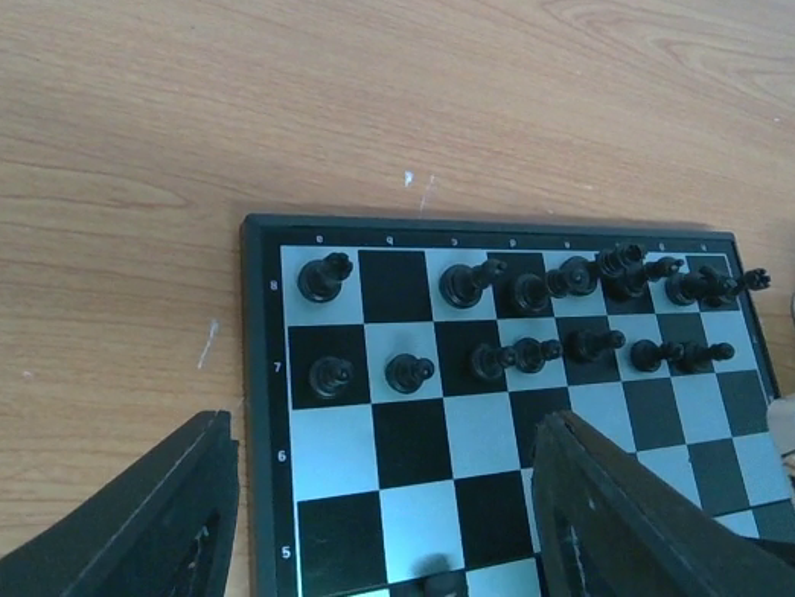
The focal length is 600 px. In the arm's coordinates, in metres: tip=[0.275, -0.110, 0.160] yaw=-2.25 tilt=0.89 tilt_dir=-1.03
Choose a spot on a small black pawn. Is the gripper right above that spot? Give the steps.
Small black pawn: pixel (331, 375)
Where the gripper would land: (244, 463)
Gap right in the image ≈ 0.027 m
Gap up in the image ≈ 0.031 m
Image right, in the arm's axes = (cos(yaw), sin(yaw)) = (cos(-2.25), sin(-2.25)) = (-0.628, -0.778)
Image up, in the arm's axes = (-sin(yaw), cos(yaw)) = (0.778, -0.628)
Move = gap right * image right + gap up * image up = 0.027 * (-0.628, -0.778) + 0.031 * (0.778, -0.628) = (0.007, -0.040) m
Target = tip + move = (0.275, -0.110) + (0.007, -0.040) = (0.282, -0.150) m
Distance to move = sqrt(0.007^2 + (-0.040)^2) = 0.041 m
Lined up (within 0.02 m)? 0.041 >= 0.02, so no
